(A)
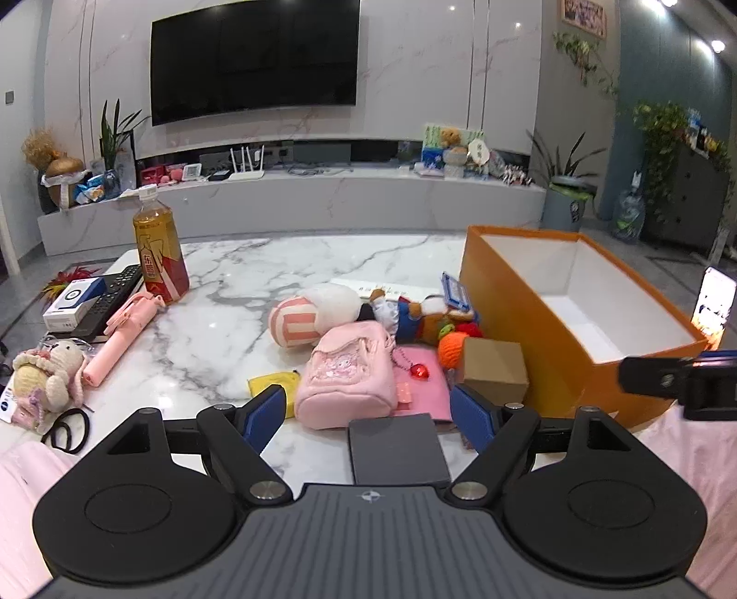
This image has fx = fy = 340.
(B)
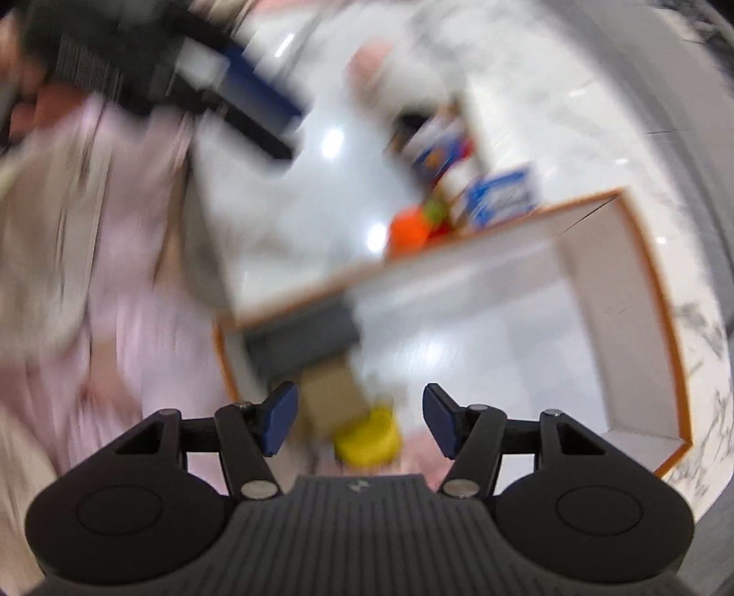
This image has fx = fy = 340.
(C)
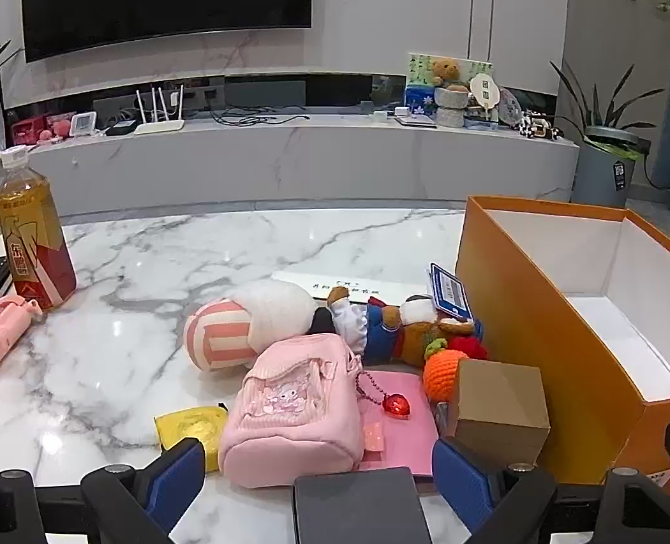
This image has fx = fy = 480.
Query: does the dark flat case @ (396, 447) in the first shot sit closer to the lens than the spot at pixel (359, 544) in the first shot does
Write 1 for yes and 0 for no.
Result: 0
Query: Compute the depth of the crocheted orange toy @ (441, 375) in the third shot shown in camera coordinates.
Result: Around 13.2 in
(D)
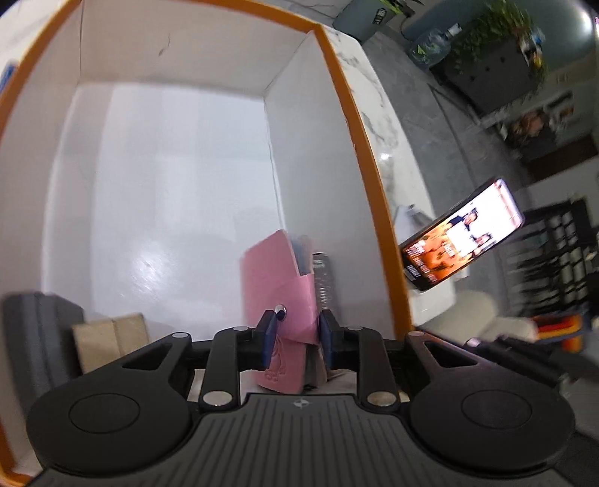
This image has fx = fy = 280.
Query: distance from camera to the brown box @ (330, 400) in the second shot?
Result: Around 9.1 in
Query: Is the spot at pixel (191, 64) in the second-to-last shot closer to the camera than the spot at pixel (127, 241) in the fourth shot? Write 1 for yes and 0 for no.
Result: 0
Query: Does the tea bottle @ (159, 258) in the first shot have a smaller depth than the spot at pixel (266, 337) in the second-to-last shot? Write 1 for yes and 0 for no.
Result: 0
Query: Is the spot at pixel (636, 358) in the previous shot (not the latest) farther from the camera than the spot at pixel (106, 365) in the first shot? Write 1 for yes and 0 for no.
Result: 1
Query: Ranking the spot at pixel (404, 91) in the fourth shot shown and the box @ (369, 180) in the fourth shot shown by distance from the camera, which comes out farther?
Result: The spot at pixel (404, 91) in the fourth shot shown
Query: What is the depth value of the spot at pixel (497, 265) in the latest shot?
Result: Around 68.6 in
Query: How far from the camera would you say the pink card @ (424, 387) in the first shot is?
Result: Around 13.0 in
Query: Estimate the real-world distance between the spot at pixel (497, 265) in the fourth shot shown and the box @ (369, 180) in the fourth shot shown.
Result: Around 84.4 in
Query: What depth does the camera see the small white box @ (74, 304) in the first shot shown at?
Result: Around 15.0 in
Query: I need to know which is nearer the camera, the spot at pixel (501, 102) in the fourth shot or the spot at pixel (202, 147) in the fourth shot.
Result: The spot at pixel (202, 147) in the fourth shot
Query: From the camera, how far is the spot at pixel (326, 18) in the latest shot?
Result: Around 52.2 in
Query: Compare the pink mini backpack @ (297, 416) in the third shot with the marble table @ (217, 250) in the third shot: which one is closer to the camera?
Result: The pink mini backpack
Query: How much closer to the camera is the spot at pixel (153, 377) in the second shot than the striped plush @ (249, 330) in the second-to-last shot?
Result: 3.6 in
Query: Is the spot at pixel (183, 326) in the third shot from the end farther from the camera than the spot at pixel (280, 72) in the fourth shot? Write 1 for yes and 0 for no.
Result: 1
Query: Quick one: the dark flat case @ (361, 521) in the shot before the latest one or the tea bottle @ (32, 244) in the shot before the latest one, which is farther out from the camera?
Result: The tea bottle
